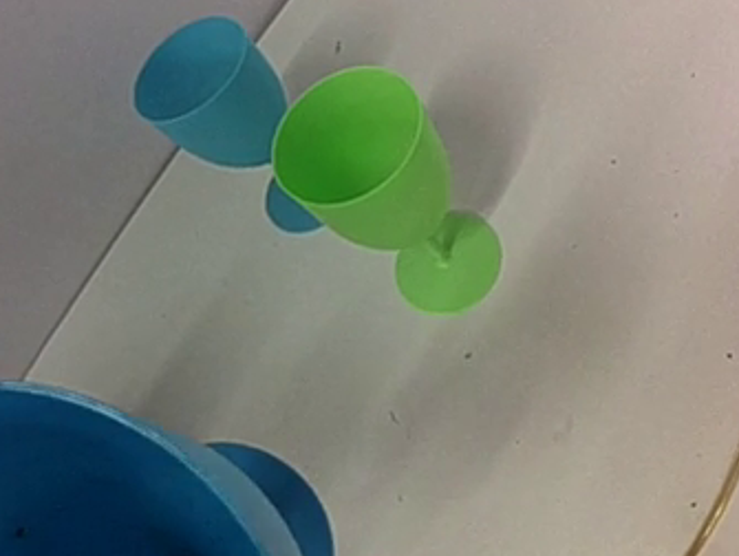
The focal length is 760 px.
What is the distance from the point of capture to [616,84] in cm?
51.5

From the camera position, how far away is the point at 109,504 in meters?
0.15

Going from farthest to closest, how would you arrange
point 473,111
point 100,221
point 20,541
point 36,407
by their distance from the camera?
1. point 100,221
2. point 473,111
3. point 20,541
4. point 36,407

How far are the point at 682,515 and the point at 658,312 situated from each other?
0.12 m

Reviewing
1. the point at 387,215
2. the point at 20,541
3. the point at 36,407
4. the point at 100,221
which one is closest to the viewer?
the point at 36,407

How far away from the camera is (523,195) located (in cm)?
51.2

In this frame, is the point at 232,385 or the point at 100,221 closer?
the point at 232,385

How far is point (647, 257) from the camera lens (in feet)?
1.51

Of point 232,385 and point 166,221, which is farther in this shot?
point 166,221

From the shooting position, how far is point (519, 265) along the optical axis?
0.49 metres

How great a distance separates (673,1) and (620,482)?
35.2cm

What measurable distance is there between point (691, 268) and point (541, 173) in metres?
0.12

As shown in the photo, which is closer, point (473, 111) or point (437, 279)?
point (437, 279)

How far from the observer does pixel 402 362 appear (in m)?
0.50

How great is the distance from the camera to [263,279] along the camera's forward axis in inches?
22.51

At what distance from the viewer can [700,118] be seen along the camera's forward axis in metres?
0.48

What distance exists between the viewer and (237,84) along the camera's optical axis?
435 millimetres

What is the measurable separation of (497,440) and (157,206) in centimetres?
36.8

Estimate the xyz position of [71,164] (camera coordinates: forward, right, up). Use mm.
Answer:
(589, -245, 94)

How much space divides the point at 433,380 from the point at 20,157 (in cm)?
36.0

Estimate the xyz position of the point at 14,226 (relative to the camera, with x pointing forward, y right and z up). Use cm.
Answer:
(57.0, -28.8, 4.2)

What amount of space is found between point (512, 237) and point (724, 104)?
17.6 cm

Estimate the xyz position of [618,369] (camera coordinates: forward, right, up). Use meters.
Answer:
(0.441, 0.151, -0.055)
